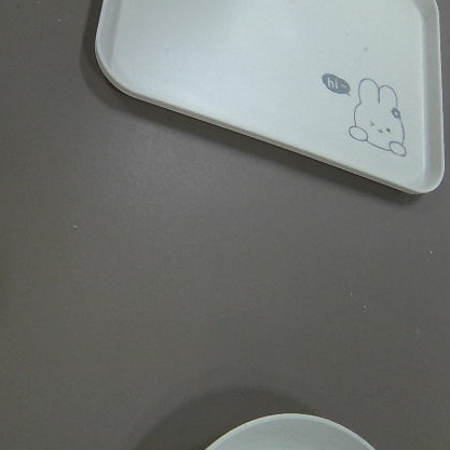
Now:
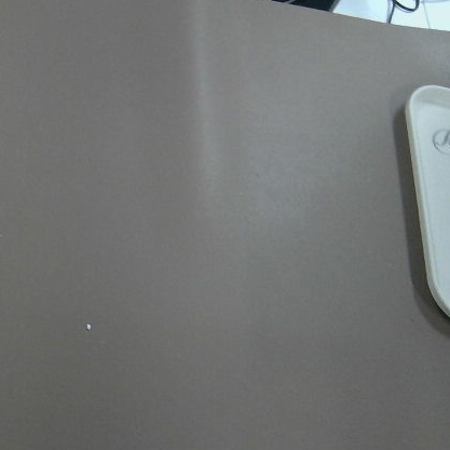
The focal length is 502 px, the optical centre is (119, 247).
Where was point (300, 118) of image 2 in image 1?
out of view
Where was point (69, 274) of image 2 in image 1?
out of view
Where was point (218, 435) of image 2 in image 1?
out of view
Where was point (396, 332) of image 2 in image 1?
[43, 87]
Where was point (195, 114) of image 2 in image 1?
out of view
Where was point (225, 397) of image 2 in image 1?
out of view
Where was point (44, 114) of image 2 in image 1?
out of view
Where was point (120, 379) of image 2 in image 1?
out of view
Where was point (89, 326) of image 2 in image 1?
out of view
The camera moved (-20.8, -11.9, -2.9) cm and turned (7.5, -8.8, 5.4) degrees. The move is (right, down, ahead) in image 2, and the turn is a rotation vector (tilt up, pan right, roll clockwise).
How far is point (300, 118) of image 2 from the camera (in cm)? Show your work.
In image 1: out of view, so can't triangulate
Depth by eye ≈ 42.5 cm
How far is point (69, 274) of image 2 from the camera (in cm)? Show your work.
In image 1: out of view, so can't triangulate
Depth by eye ≈ 34.3 cm
